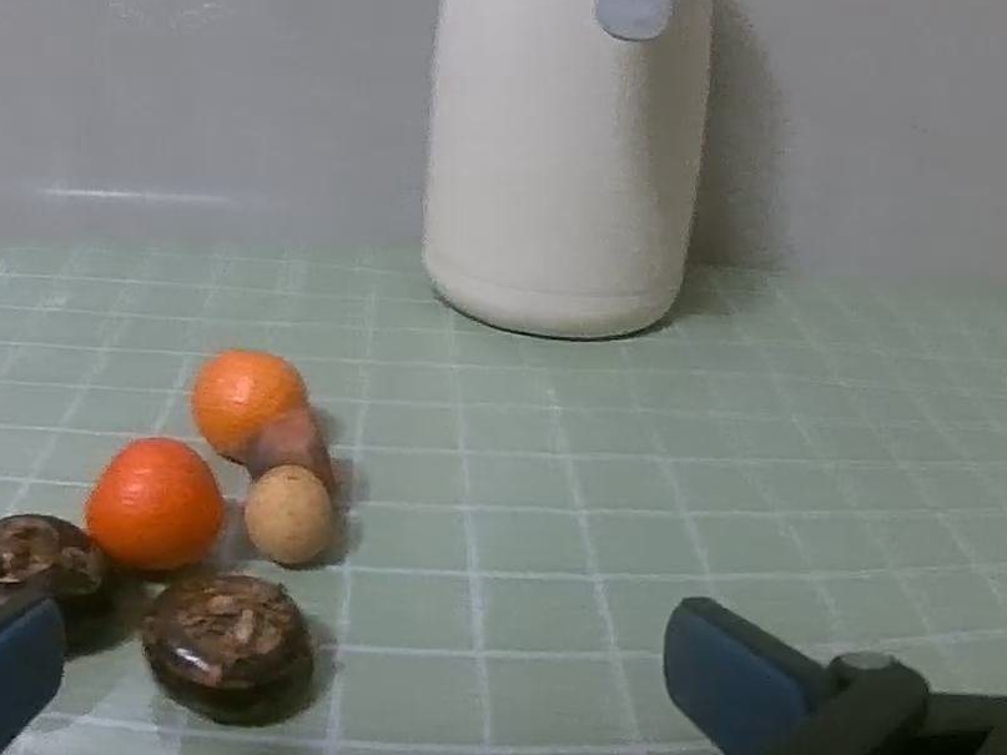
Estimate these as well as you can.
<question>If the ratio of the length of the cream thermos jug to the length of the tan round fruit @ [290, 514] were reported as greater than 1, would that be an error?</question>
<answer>no</answer>
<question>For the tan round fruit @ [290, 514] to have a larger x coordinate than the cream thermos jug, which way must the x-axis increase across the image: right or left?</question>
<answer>left</answer>
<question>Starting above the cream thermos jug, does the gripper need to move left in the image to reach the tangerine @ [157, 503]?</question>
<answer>yes</answer>
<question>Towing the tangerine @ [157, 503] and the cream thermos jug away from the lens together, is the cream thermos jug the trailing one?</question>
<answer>no</answer>
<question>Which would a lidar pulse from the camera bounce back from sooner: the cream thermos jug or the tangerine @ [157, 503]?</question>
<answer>the tangerine</answer>
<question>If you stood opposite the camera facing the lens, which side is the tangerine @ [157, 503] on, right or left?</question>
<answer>right</answer>
